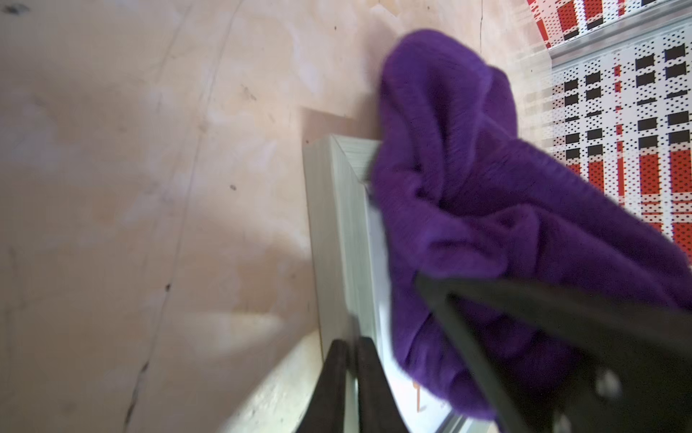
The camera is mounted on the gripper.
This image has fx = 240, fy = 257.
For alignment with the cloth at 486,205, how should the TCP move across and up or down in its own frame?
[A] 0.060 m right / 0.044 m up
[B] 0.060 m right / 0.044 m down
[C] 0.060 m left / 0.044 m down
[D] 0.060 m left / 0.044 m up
[A] 0.060 m right / 0.044 m up

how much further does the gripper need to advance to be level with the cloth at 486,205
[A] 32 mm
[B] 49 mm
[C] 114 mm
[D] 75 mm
[A] 32 mm

